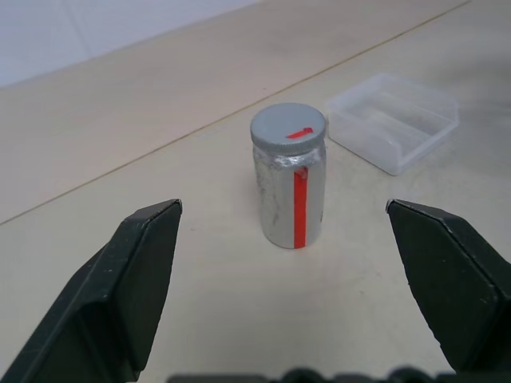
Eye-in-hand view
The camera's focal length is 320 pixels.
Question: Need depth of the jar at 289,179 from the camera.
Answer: Looks like 0.194 m.

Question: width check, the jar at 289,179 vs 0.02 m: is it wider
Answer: Yes

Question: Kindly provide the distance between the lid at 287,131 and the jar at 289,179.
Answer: roughly 0.029 m

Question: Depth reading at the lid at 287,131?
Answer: 0.187 m, roughly.

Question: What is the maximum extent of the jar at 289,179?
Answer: 0.101 m, roughly.

